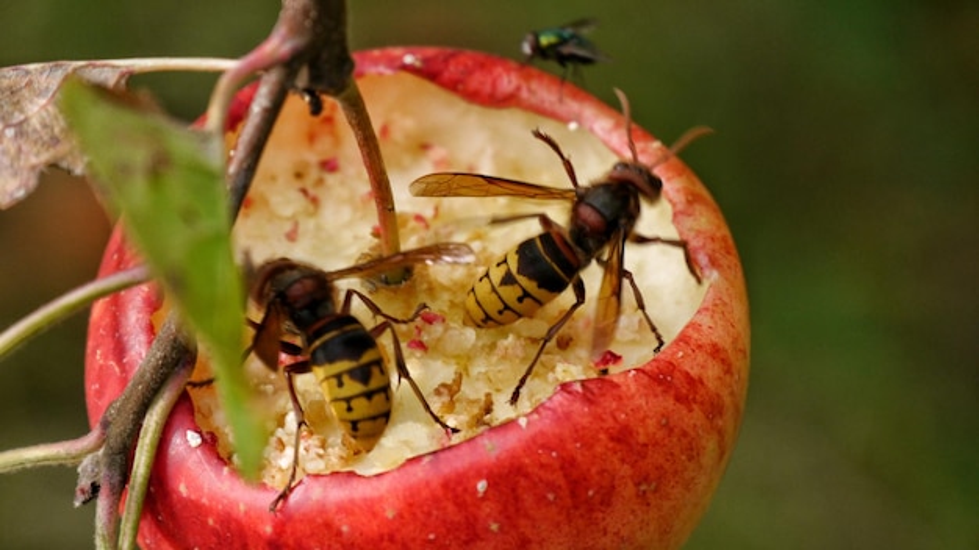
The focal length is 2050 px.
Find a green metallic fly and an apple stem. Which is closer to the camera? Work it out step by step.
Green metallic fly: pixel (563, 46), depth ≈ 23.8 cm
Apple stem: pixel (374, 175), depth ≈ 19.0 cm
Comparison: 19.0 < 23.8
Closer: apple stem
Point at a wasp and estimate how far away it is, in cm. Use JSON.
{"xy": [563, 242], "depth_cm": 18.8}
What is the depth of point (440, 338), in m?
0.199
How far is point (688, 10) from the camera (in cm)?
30.6
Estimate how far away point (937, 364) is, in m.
0.294
